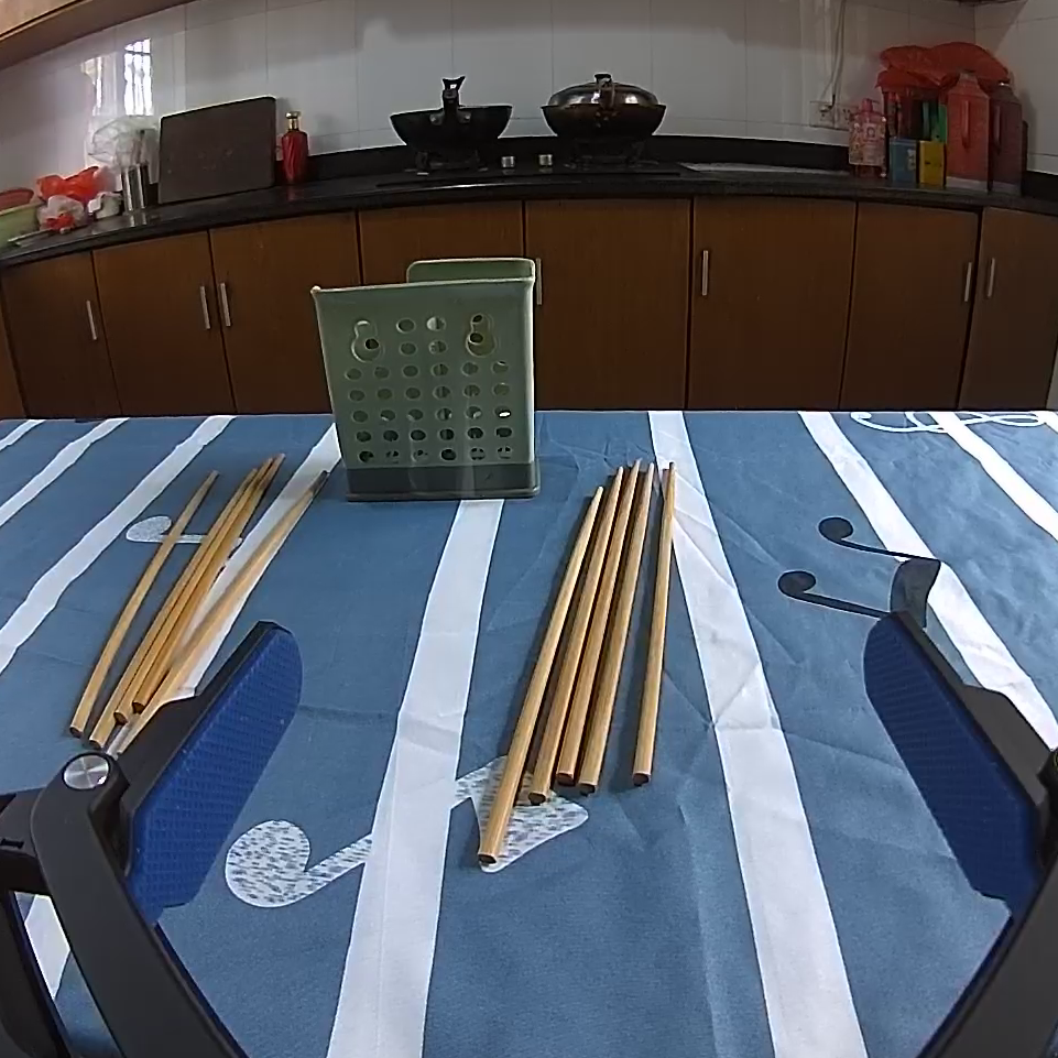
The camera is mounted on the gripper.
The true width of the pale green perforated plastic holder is 12.9 cm.
